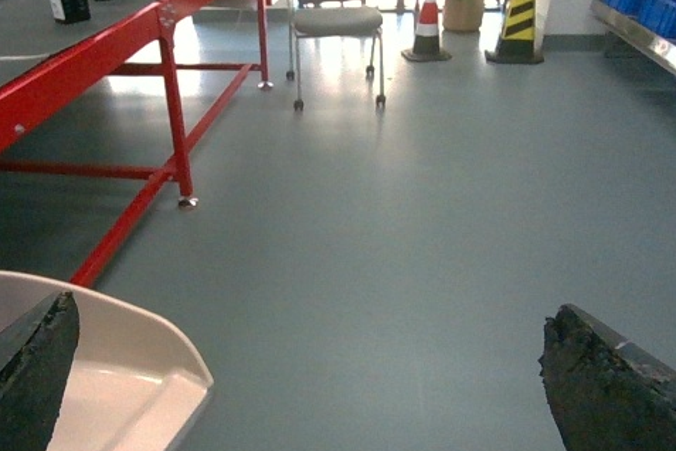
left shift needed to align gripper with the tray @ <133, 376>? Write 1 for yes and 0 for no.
1
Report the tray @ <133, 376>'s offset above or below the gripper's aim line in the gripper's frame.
down 15.2 centimetres
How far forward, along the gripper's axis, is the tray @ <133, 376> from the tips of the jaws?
11.9 centimetres
